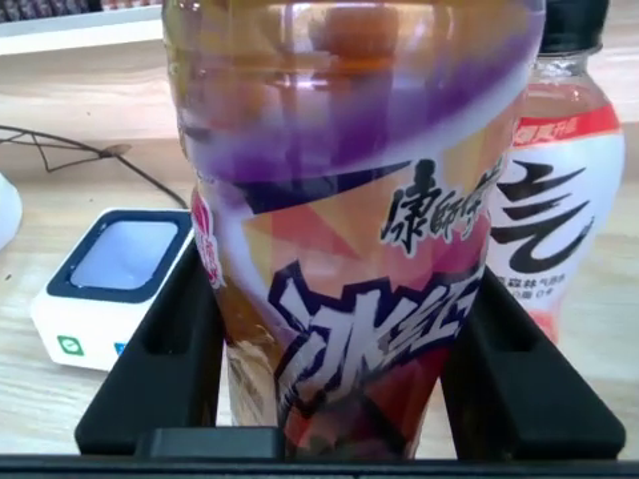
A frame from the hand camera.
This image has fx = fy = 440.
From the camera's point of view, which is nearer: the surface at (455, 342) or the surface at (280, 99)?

the surface at (280, 99)

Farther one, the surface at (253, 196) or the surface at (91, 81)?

the surface at (91, 81)

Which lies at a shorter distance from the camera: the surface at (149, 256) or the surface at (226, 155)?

the surface at (226, 155)

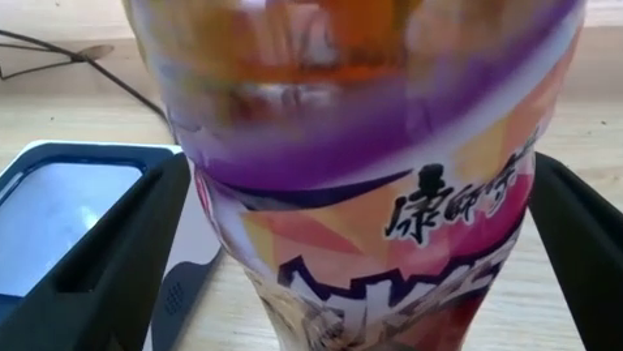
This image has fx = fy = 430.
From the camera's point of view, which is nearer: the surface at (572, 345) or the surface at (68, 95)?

the surface at (572, 345)

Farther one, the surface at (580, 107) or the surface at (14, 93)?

the surface at (14, 93)

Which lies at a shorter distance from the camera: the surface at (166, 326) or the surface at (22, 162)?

the surface at (166, 326)

